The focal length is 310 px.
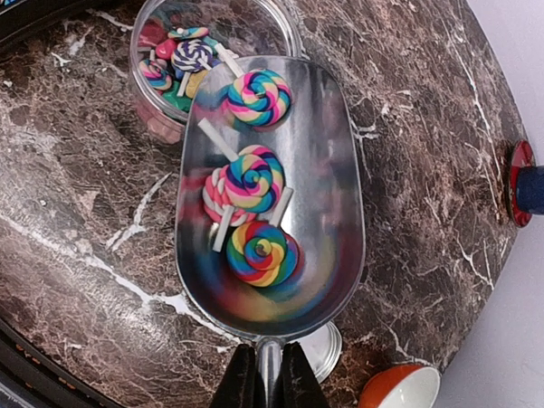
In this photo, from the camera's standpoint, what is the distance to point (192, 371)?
23.3 cm

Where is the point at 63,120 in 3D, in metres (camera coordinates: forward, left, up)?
(0.182, 0.149, 0.059)

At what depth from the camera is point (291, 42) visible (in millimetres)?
148

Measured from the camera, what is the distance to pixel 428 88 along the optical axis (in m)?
0.324

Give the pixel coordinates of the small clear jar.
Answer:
(280, 23)

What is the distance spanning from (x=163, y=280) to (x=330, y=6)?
29.4 cm

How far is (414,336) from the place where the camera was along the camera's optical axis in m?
0.345

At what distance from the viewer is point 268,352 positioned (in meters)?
0.084

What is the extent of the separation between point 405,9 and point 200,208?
0.366 meters

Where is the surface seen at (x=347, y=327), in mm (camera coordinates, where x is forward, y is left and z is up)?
(295, -77, -126)

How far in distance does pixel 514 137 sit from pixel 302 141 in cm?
54.6

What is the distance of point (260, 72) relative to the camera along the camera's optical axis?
11.3 cm

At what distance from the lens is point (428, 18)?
32.4 centimetres

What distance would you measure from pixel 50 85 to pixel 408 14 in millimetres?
386

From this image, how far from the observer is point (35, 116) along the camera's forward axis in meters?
0.172

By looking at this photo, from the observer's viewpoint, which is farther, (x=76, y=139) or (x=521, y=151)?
(x=521, y=151)

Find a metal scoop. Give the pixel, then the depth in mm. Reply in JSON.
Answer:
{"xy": [325, 190], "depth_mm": 105}

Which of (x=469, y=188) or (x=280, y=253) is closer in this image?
(x=280, y=253)

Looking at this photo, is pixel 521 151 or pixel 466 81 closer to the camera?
pixel 466 81
